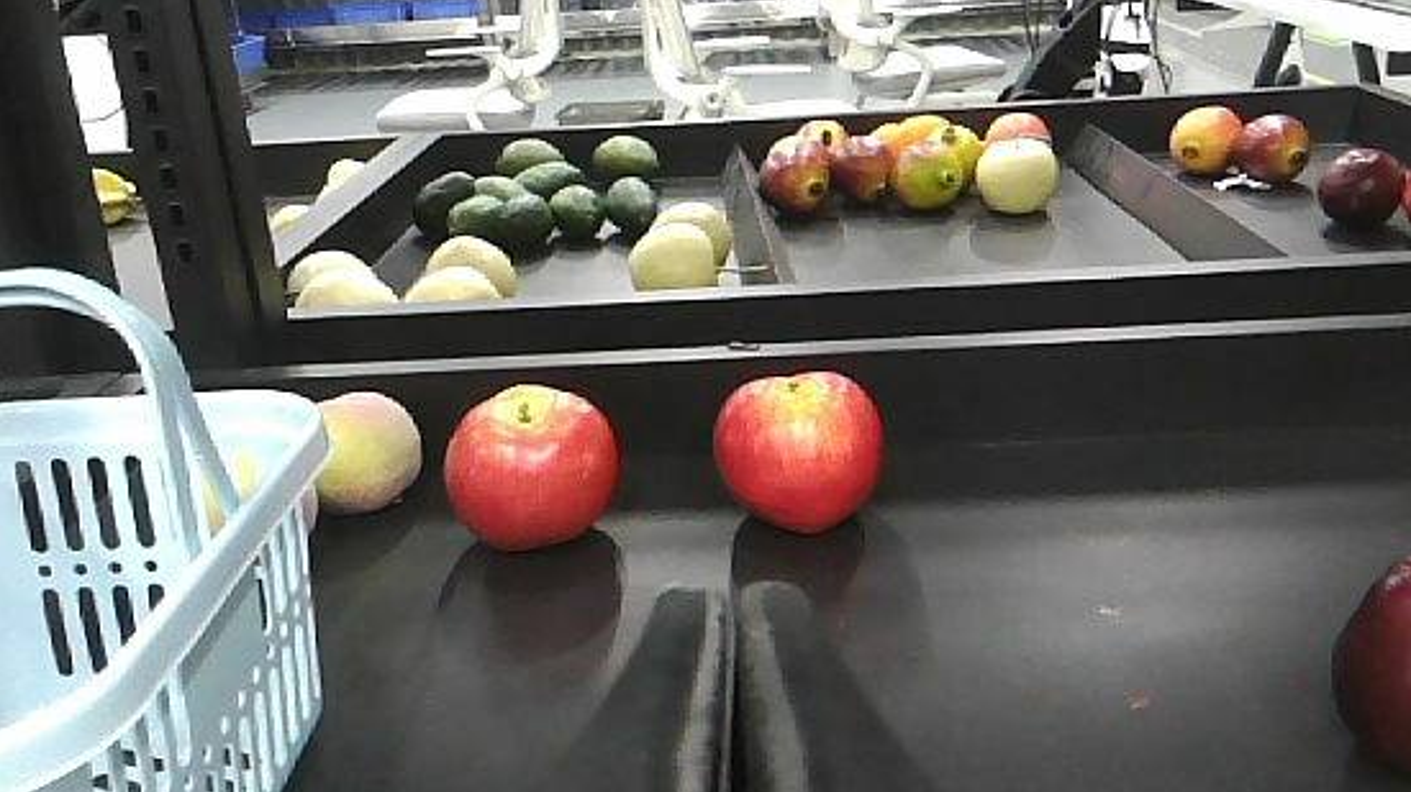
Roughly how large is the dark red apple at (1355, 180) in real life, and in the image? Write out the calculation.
True size ≈ 7.0 cm
Edges: (1335, 160), (1389, 214)
Apparent size = √((1389 - 1335)² + (214 - 160)²) = 76 px
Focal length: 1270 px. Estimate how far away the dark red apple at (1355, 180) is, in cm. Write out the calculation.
Depth = focal length × true size / apparent size = 1270 × 7.0 / 76 = 117.0 cm
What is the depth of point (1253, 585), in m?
0.66
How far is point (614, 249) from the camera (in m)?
1.30
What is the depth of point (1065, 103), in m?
1.54
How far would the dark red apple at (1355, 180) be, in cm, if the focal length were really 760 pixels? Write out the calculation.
Depth = focal length × true size / apparent size = 760 × 7.0 / 76 = 70.0 cm
